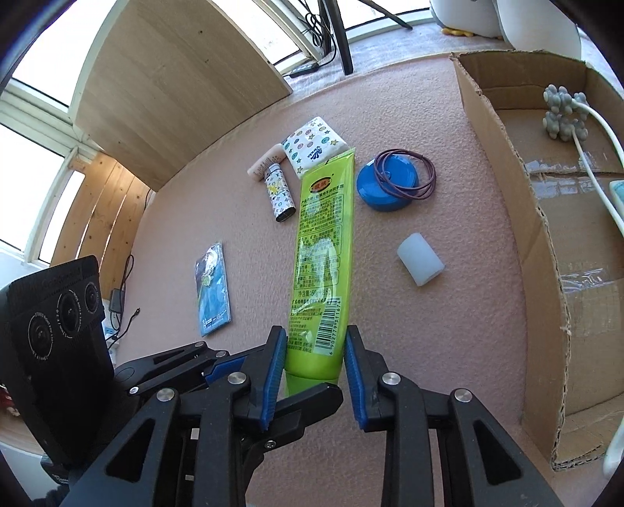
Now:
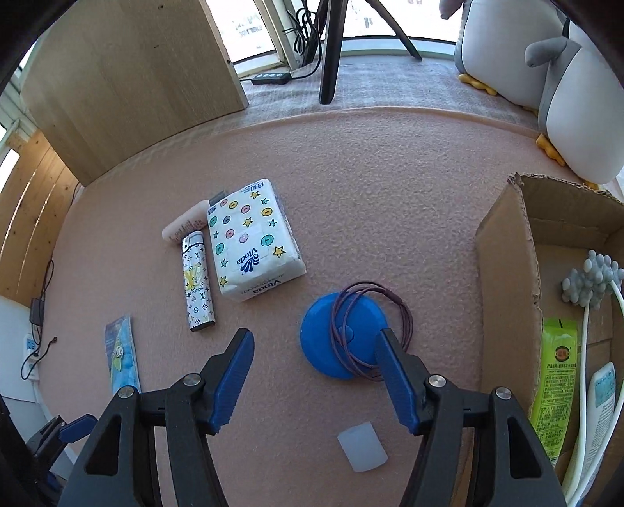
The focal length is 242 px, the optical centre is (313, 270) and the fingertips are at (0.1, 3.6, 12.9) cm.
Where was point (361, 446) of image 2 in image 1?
[417, 254]
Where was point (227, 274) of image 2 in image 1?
[301, 165]
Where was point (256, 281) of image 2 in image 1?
[322, 162]
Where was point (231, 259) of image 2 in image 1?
[303, 156]
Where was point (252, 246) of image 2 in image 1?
[316, 146]
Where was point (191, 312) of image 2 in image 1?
[276, 207]
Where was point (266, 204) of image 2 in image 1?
[321, 126]
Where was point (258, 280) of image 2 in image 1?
[323, 161]
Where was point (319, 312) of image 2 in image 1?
[366, 170]
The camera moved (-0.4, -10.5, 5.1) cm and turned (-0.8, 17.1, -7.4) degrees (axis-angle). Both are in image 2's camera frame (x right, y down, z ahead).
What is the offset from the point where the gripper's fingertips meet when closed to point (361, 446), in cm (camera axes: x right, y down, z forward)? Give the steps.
Match in image 1: (417, 254)
Lens distortion: too large to triangulate
Depth by eye ≈ 10.7 cm
Right of the camera ≈ 2.7 cm
Down from the camera ≈ 9.9 cm
From the fingertips = (right, down, depth) - fingertips = (2.7, 9.9, 10.7) - (0.1, 3.6, 12.9) = (2.6, 6.3, -2.2) cm
Would closing now pinch that exact spot? no
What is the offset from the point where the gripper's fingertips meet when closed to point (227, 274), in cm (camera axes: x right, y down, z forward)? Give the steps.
Match in image 1: (301, 165)
Lens distortion: too large to triangulate
Depth by eye ≈ 14.2 cm
Right of the camera ≈ -5.3 cm
Down from the camera ≈ 0.2 cm
From the fingertips = (right, down, depth) - fingertips = (-5.3, 0.2, 14.2) - (0.1, 3.6, 12.9) = (-5.4, -3.4, 1.3) cm
Would closing now pinch that exact spot? no
